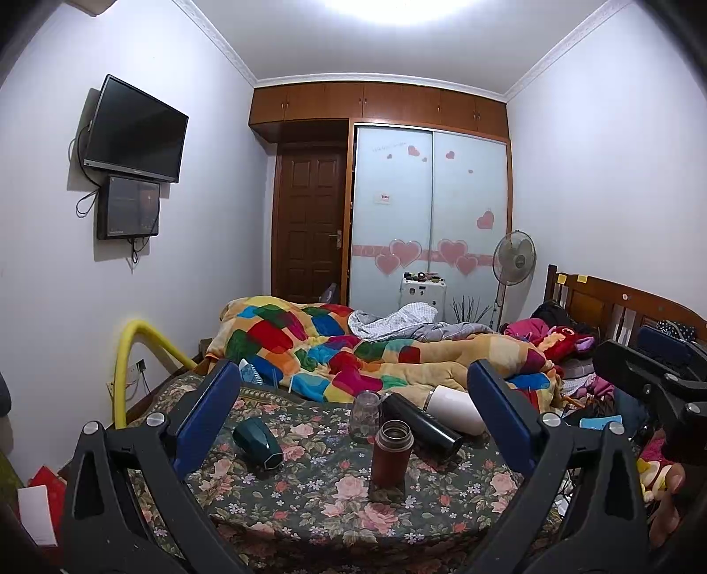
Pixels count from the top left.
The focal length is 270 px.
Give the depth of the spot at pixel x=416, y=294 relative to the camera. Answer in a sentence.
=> I'd estimate 2.11 m.
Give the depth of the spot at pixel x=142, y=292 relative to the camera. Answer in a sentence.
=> I'd estimate 1.17 m.
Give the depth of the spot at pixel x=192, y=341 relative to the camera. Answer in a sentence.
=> I'd estimate 1.70 m.
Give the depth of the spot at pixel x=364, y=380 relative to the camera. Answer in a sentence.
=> I'd estimate 0.88 m.
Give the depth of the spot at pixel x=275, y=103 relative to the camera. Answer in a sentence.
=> I'd estimate 2.21 m.
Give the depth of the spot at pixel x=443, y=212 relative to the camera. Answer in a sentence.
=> I'd estimate 2.33 m.
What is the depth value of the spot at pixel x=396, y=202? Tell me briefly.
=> Estimated at 2.36 m.
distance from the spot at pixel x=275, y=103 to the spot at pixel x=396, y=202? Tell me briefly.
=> Roughly 1.61 m.
